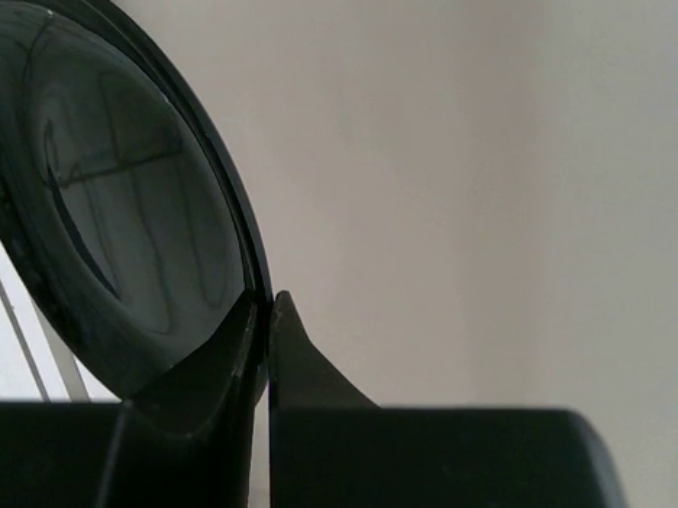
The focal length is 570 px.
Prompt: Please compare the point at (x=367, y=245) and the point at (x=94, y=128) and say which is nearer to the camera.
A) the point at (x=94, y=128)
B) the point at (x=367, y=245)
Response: A)

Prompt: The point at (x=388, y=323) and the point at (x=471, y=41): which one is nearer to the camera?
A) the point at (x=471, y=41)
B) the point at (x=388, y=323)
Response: A)

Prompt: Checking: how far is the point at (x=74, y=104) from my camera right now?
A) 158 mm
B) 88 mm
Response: A)

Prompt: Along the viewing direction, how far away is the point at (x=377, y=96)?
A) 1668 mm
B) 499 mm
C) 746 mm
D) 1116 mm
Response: B)

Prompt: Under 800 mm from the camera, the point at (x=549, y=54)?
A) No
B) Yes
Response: B)

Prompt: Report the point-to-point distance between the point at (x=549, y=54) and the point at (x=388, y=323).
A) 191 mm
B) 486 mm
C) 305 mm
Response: C)

